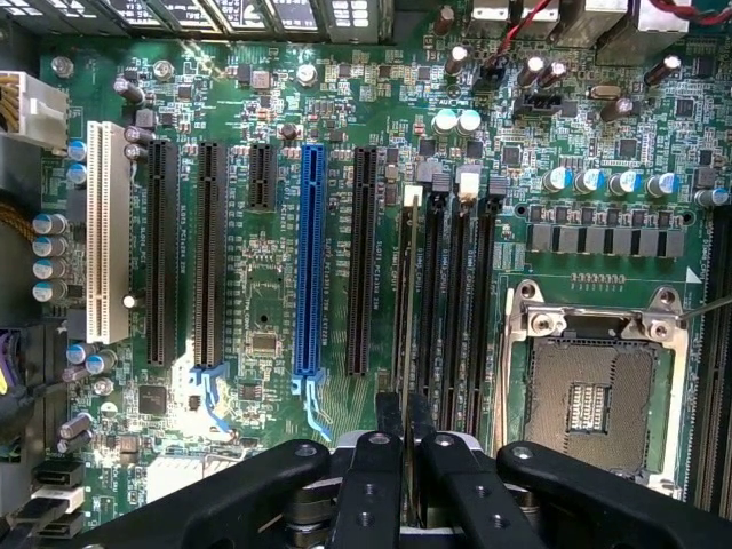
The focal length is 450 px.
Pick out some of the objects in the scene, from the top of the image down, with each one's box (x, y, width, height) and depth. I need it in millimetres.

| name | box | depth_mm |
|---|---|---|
| green motherboard | [41, 17, 691, 510] | 177 |
| white plastic connector | [0, 71, 69, 82] | 163 |
| white plastic connector | [86, 121, 44, 223] | 167 |
| white plastic connector | [459, 172, 21, 30] | 160 |
| white plastic connector | [146, 456, 90, 47] | 183 |
| white plastic connector | [31, 486, 54, 28] | 188 |

